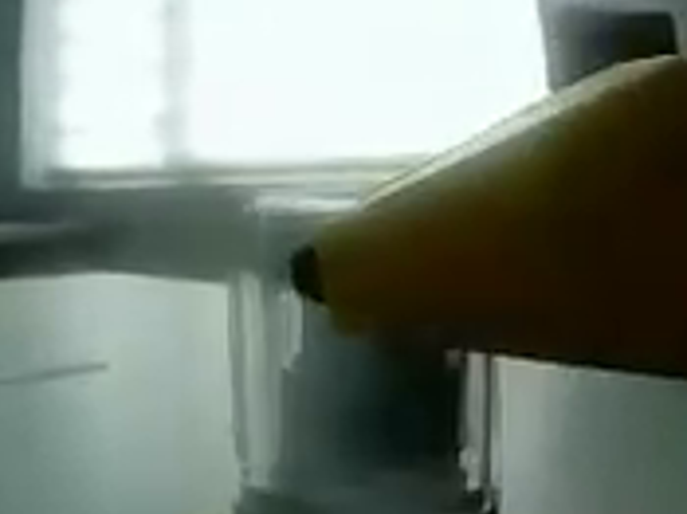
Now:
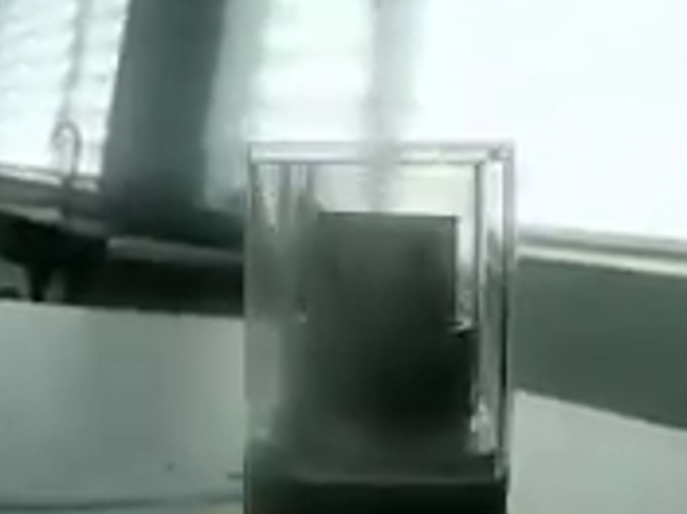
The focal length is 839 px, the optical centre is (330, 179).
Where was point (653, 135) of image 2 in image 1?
[415, 61]
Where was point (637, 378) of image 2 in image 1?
hidden
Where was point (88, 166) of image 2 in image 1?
out of view
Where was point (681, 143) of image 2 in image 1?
[440, 64]
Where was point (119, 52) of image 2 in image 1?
out of view
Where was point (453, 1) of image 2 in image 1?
out of view
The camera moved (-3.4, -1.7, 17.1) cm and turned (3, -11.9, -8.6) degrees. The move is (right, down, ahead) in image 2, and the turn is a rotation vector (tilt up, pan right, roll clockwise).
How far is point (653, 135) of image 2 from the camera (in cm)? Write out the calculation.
Match in image 1: (415, 61)
Lens distortion: too large to triangulate
Depth: about 127.6 cm
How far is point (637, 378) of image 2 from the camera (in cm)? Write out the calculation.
Match in image 1: hidden, so can't triangulate
Depth: about 118.5 cm
